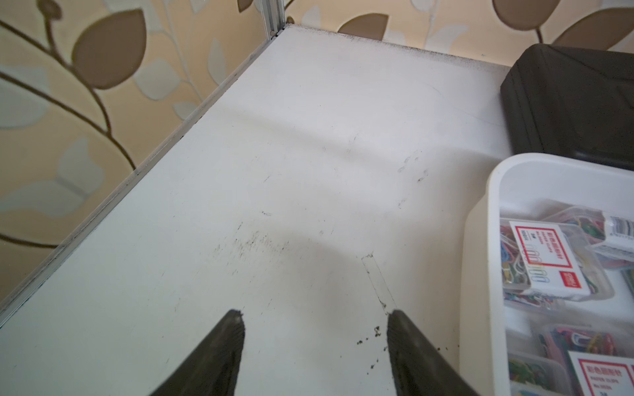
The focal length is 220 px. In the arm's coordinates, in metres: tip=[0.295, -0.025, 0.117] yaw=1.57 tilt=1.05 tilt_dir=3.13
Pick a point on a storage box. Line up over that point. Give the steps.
Storage box: pixel (536, 184)
Spot straight below the gripper: (313, 336)
Error right in the image ≈ 0.203 m
Error up in the image ≈ 0.109 m
Image right, in the arm's axes = (cos(yaw), sin(yaw)) = (cos(1.57), sin(1.57)) = (0.001, 1.000)
Image up, in the arm's axes = (-sin(yaw), cos(yaw)) = (-1.000, 0.001)
Move = error right × image right + error up × image up = 0.203 × (0.001, 1.000) + 0.109 × (-1.000, 0.001) = (-0.109, 0.203) m
Target = tip + move = (0.295, -0.025) + (-0.109, 0.203) = (0.186, 0.178) m
Length of the move = √((-0.109)² + 0.203²) = 0.230 m
Lined up to begin with (within 0.02 m)? 0.230 ≥ 0.02, so no
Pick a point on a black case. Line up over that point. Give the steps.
Black case: pixel (566, 89)
Spot straight below the gripper: (313, 336)
Error right in the image ≈ 0.269 m
Error up in the image ≈ 0.209 m
Image right, in the arm's axes = (cos(yaw), sin(yaw)) = (cos(1.57), sin(1.57)) = (0.001, 1.000)
Image up, in the arm's axes = (-sin(yaw), cos(yaw)) = (-1.000, 0.001)
Move = error right × image right + error up × image up = 0.269 × (0.001, 1.000) + 0.209 × (-1.000, 0.001) = (-0.209, 0.269) m
Target = tip + move = (0.295, -0.025) + (-0.209, 0.269) = (0.086, 0.244) m
Length of the move = √((-0.209)² + 0.269²) = 0.341 m
Lined up to begin with (within 0.02 m)? 0.341 ≥ 0.02, so no
